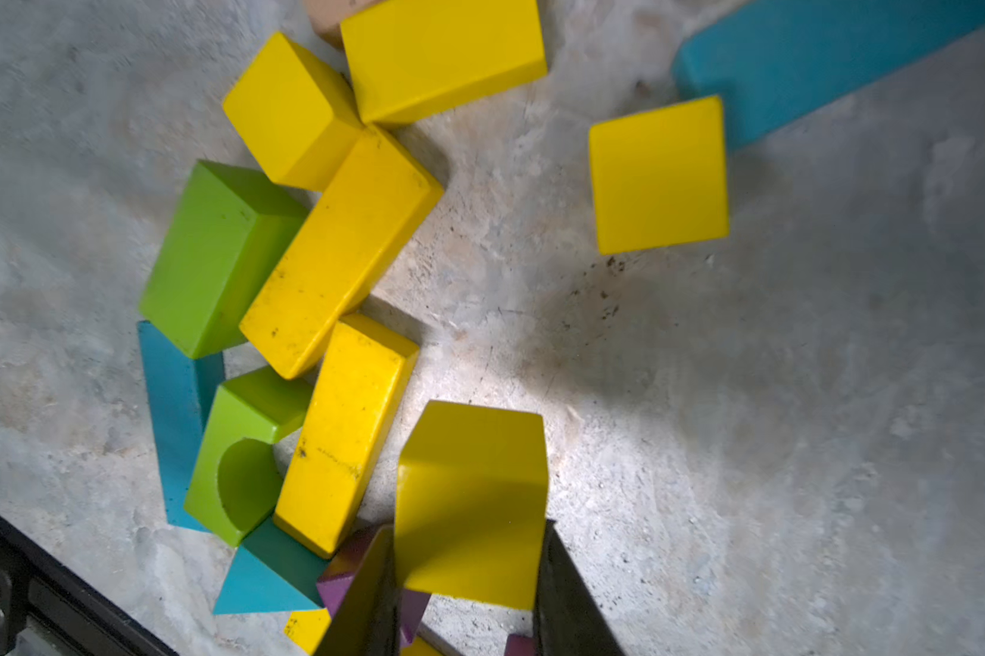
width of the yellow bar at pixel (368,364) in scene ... 3 cm.
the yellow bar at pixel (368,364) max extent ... 9 cm.
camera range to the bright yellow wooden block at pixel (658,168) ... 10 cm.
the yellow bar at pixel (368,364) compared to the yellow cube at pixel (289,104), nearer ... The yellow cube.
